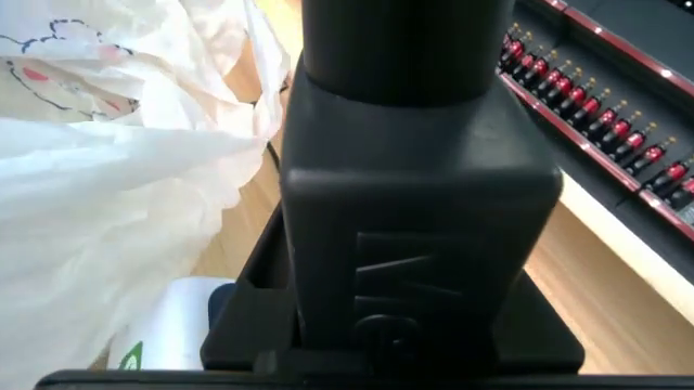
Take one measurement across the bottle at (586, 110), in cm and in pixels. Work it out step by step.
True span ≈ 21.9 cm
Endpoints: (571, 124), (609, 90)
Span in the image = √((609 − 571)² + (124 − 90)²) = 51 px
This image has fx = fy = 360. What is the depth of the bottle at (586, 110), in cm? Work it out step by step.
Distance from the camera = focal length × true span ÷ span in the image = 360 × 21.9 ÷ 51 = 154.6 cm
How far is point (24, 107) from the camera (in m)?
0.207
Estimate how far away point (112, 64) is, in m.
0.253
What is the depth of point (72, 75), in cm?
24.1
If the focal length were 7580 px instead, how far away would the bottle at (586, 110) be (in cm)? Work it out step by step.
Distance from the camera = focal length × true span ÷ span in the image = 7580 × 21.9 ÷ 51 = 3254.9 cm
